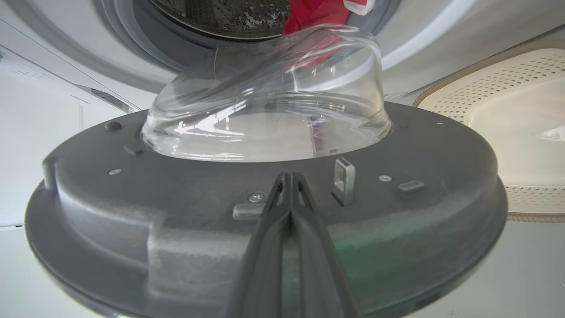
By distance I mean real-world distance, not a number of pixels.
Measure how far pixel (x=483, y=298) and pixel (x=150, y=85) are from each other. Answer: About 0.722 meters.
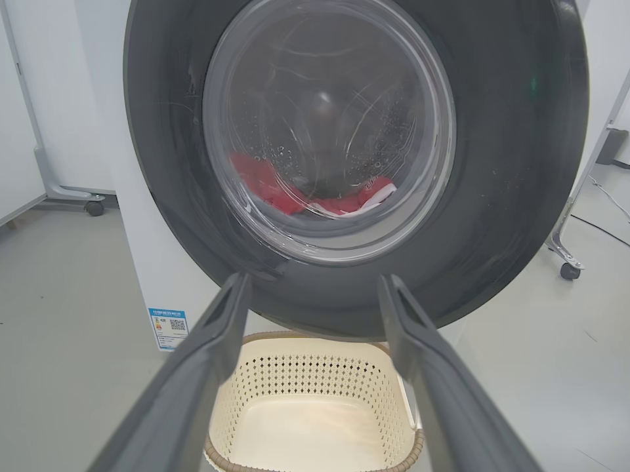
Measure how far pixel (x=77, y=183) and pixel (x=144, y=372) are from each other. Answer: About 0.881 meters.
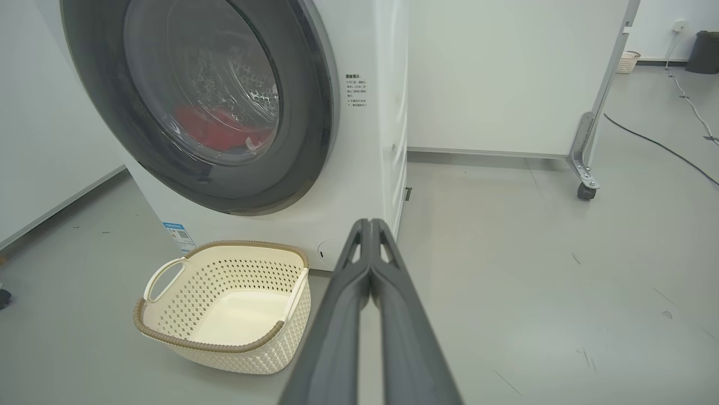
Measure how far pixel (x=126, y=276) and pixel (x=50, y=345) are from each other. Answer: About 0.215 meters.
